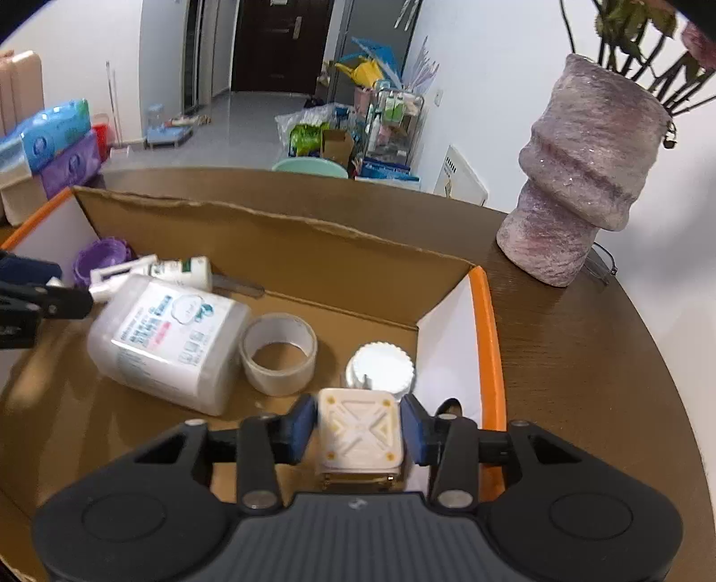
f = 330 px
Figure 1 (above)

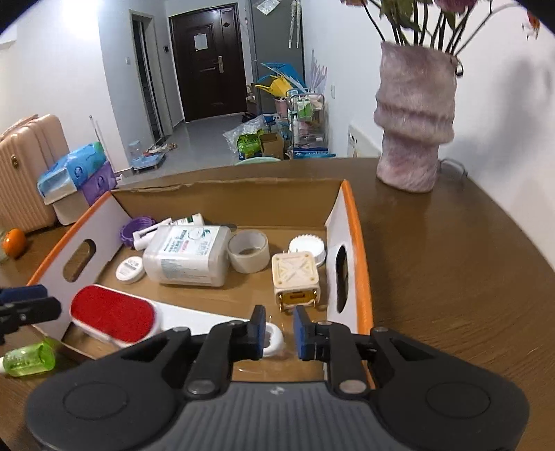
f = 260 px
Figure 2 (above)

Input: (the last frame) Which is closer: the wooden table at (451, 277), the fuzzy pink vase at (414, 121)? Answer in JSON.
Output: {"estimate": "wooden table"}
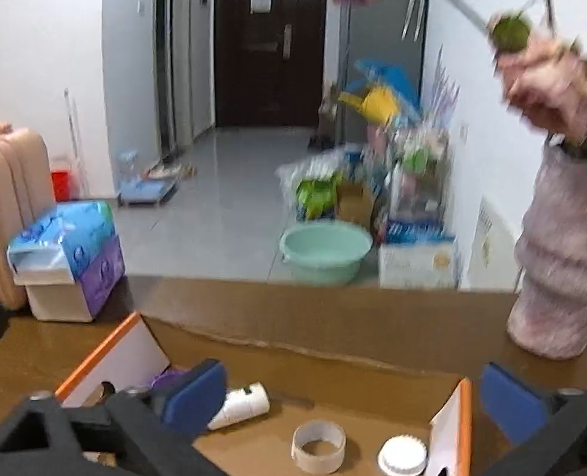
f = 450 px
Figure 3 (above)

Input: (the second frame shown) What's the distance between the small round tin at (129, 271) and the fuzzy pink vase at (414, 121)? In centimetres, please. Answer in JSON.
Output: {"estimate_cm": 42.4}
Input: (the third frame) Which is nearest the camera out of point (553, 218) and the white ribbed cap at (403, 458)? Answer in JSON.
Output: {"estimate": "white ribbed cap at (403, 458)"}
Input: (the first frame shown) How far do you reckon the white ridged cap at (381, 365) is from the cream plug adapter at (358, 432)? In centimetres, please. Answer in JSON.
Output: {"estimate_cm": 5.6}
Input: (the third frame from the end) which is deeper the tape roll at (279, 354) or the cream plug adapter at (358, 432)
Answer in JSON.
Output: {"estimate": "tape roll"}
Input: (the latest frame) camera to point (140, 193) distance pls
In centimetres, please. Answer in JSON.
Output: {"estimate_cm": 287.2}
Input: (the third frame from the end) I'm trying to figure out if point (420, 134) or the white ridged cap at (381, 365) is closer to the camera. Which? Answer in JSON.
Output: {"estimate": "white ridged cap at (381, 365)"}
